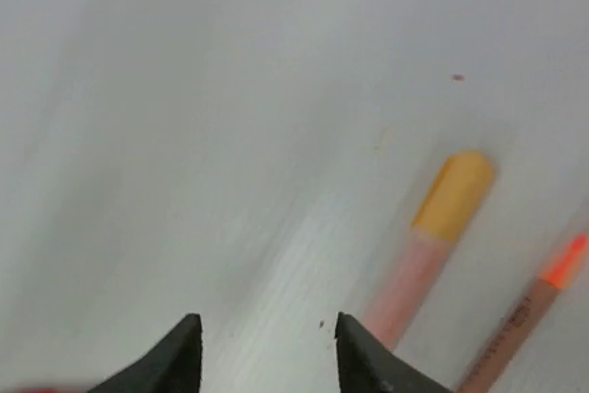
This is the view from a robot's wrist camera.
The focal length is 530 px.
If the frame were rotated by two half-turns, where would the tube at column 427, row 247 sit relative to the pen at column 528, row 313, left or right?
A. left B. right
A. left
If the tube at column 427, row 247 and the pen at column 528, row 313 were packed into a tray keeping their left-to-right order from the photo, which end would the tube at column 427, row 247 go in, left or right?
A. right B. left
B. left
Scanning this photo from bottom to top, which of the pen at column 528, row 313 or the tube at column 427, row 247 do you reach last?
A. the pen B. the tube
B. the tube
If a level laser beam moves upward across the image from its bottom, which of the pen at column 528, row 313 or the tube at column 427, row 247 does it cross first?
A. the pen B. the tube
A. the pen
